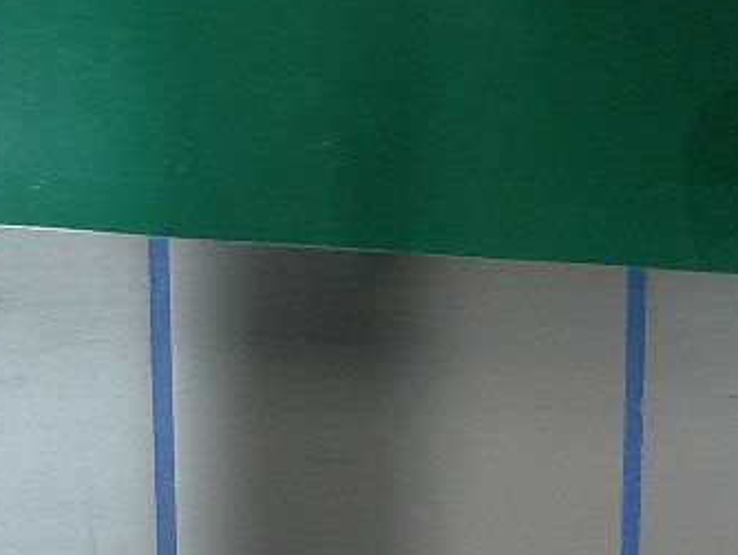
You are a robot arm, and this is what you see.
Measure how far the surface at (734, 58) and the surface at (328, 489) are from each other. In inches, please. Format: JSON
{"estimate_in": 11.0}

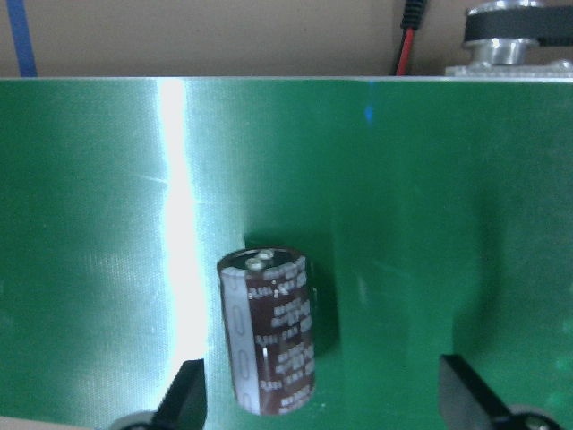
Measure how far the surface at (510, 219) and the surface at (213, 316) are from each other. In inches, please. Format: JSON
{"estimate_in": 4.6}

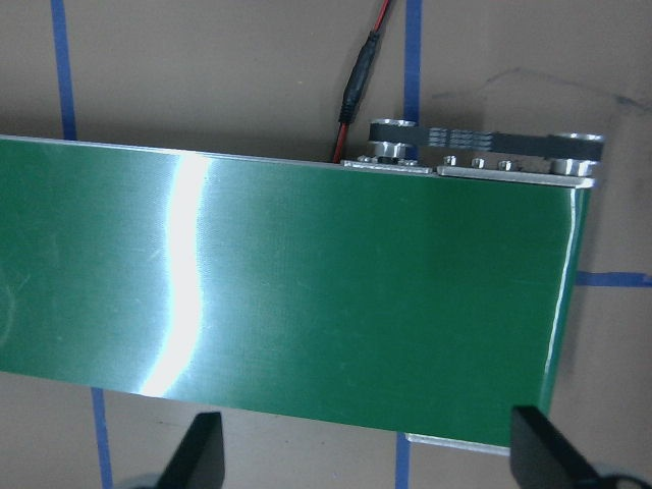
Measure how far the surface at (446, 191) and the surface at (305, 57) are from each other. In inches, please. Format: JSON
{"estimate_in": 5.5}

